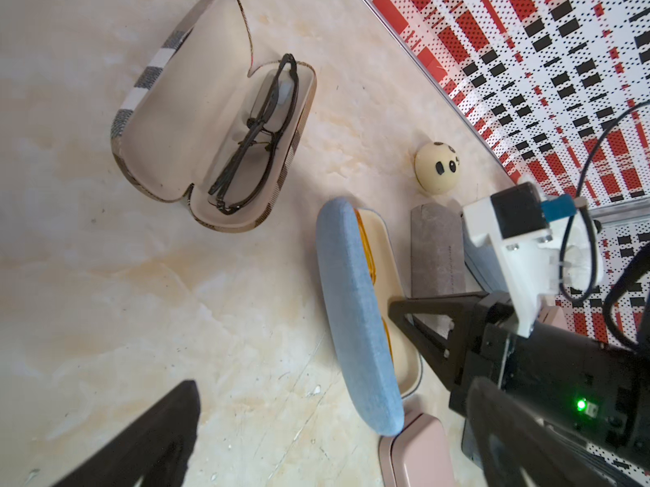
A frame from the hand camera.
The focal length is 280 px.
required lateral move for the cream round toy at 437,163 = right
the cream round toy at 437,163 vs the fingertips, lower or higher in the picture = higher
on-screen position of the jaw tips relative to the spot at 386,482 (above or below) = above
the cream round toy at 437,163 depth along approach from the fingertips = 30 cm
